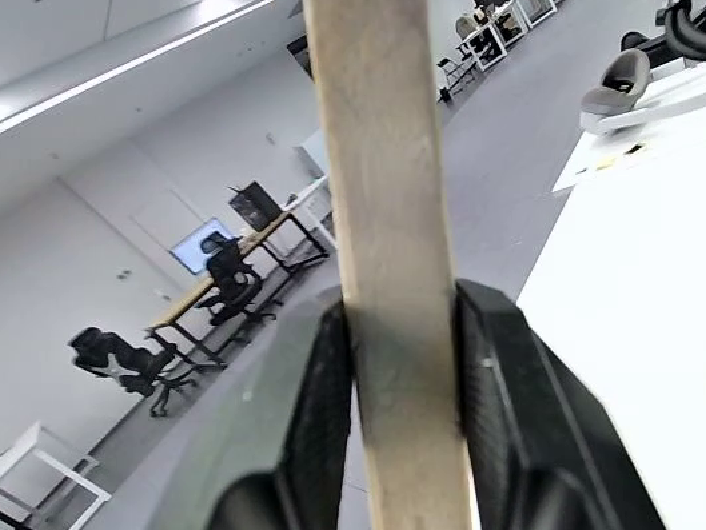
depth from camera for the leg located at (382, 242)
(A) 1.0 inches
(B) 1.5 inches
(C) 2.2 inches
(D) 3.1 inches
D
Give an estimate of the distance between the leg located at (382, 242) and pixel (405, 393).
(A) 0.5 inches
(B) 2.0 inches
(C) 1.2 inches
(D) 0.8 inches
C
So how far away from us is pixel (417, 243) in this picture?
(A) 1.9 inches
(B) 0.8 inches
(C) 3.1 inches
(D) 1.2 inches
C
Any idea how far pixel (397, 204) is from pixel (387, 124) in inches?
0.6 inches.
